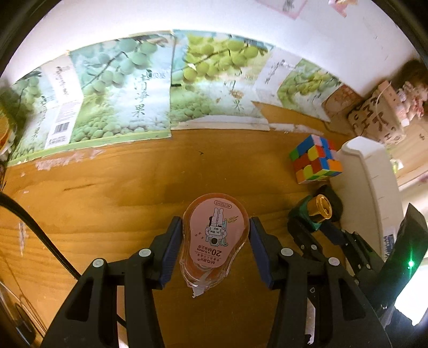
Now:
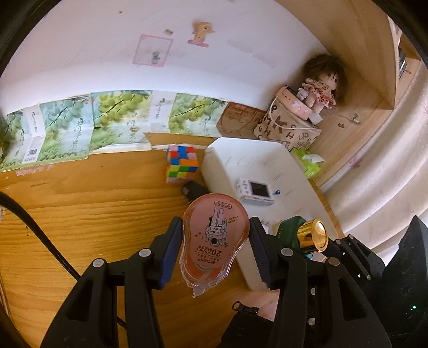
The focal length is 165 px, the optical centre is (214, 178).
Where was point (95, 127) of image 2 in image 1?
[173, 84]
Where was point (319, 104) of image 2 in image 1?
[413, 111]
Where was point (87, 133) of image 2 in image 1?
[160, 93]
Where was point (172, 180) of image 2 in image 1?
[307, 182]
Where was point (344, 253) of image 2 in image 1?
moved
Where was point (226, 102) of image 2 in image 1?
[341, 84]
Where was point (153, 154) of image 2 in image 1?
[273, 136]
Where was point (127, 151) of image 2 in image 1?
[237, 128]
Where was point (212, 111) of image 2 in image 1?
[325, 89]
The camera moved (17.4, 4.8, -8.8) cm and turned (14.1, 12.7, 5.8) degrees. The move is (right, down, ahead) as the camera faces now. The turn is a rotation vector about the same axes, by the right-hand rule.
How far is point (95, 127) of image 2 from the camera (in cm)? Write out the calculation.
Same point in image 1: (173, 84)
Lens distortion: too large to triangulate
Depth ≈ 33.0 cm
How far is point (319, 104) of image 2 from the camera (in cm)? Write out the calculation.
Same point in image 1: (413, 111)
Lens distortion: too large to triangulate
Depth ≈ 41.9 cm
